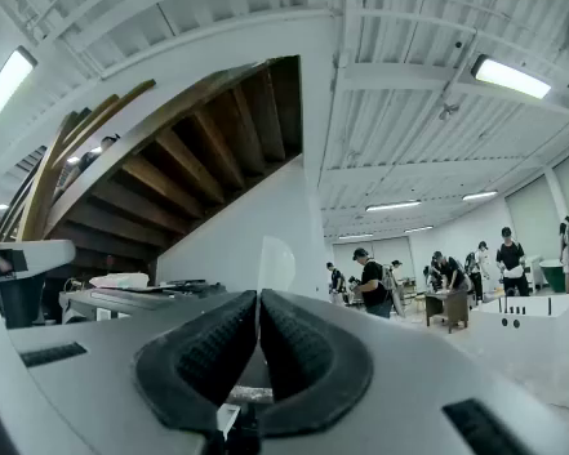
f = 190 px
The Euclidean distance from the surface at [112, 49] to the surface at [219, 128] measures 1.06 meters.
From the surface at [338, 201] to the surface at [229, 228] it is 2.49 meters.
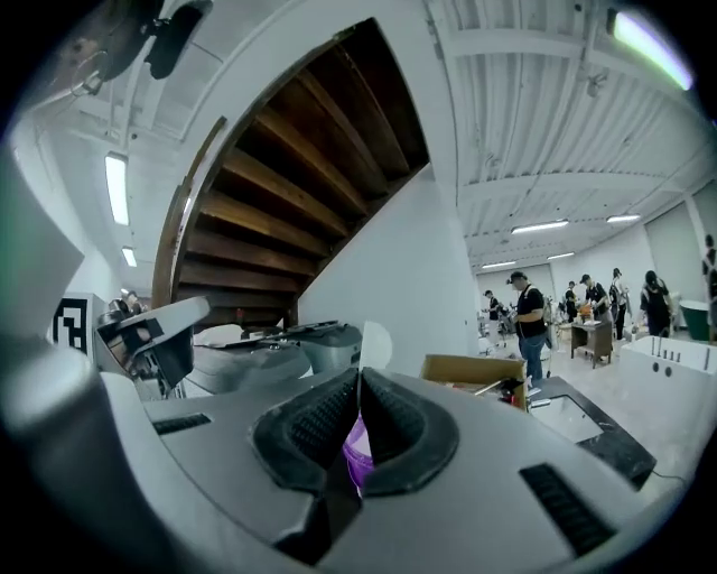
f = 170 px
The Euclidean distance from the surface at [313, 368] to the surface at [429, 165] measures 2.01 meters.
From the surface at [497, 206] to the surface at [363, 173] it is 2.34 meters.
